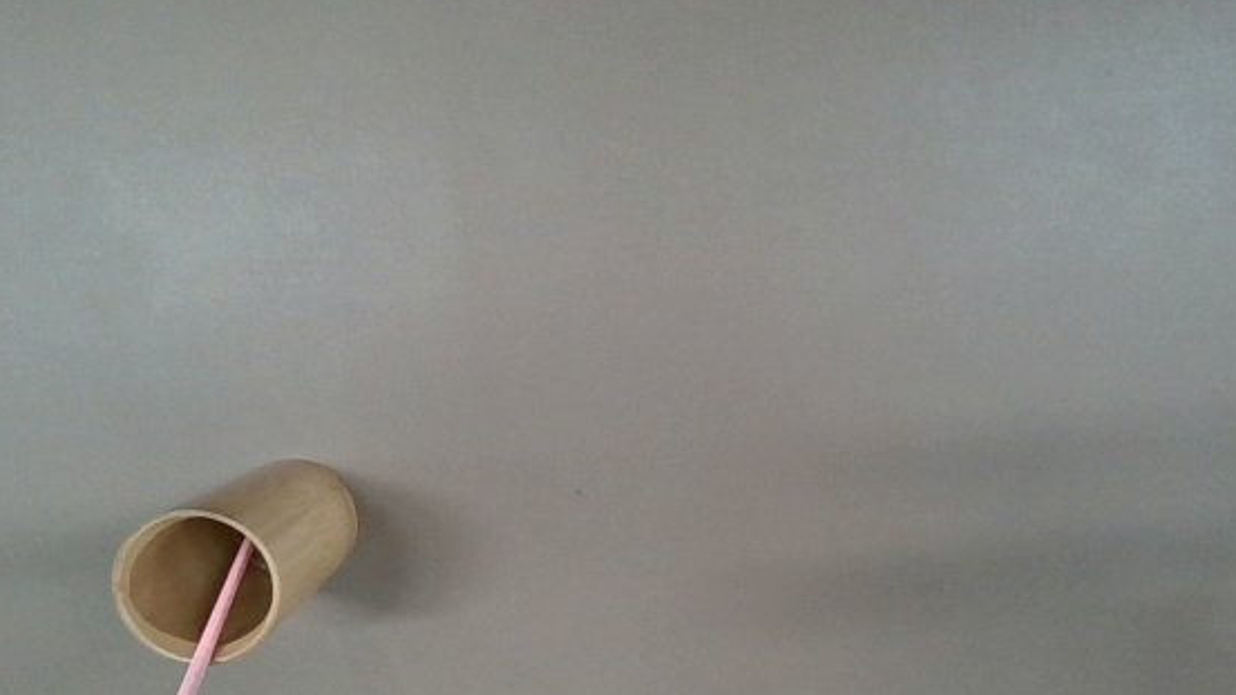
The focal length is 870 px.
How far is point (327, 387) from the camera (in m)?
0.524
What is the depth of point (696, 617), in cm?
54.6
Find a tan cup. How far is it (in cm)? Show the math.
Position in the image: (293, 506)
Edge pixels: (125, 623), (353, 509)
Apparent size = √((353 − 125)² + (623 − 509)²) = 255 px
Real size ≈ 13.9 cm
Distance from the camera = focal length × real size ÷ apparent size = 870 × 13.9 ÷ 255 = 47.4 cm
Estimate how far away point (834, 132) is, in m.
0.490
